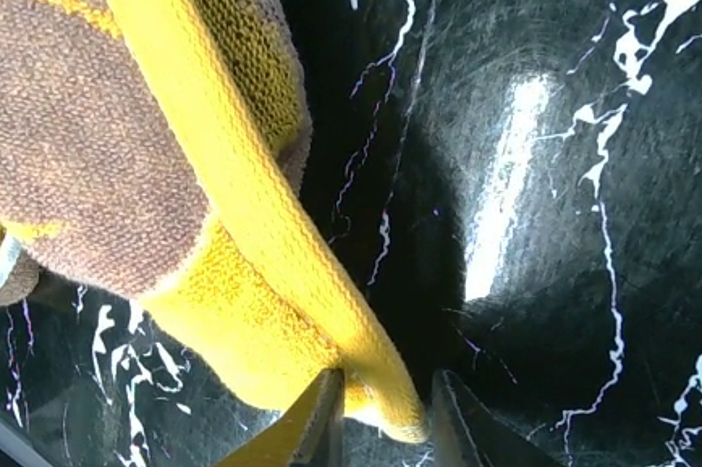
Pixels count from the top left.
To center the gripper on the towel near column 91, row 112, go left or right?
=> Left.
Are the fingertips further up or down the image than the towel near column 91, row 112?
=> The fingertips are further down in the image.
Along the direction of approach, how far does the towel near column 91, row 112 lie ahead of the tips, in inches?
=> Still 0.9 in.
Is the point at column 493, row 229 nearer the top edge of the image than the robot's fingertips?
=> Yes.
